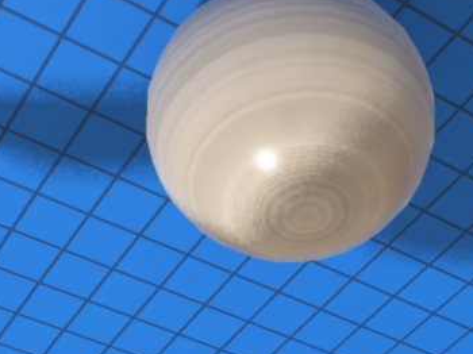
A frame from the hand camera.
Query: How much lateral travel brings the tool tip in line with the ball? Measure in millimetres.
Result: right: 11 mm
Query: Check whether the point at 41,264 lies right of the TCP.
Result: no
Query: Still short of the point at 41,264 after the jaws advance 32 mm straight ahead?
Result: yes
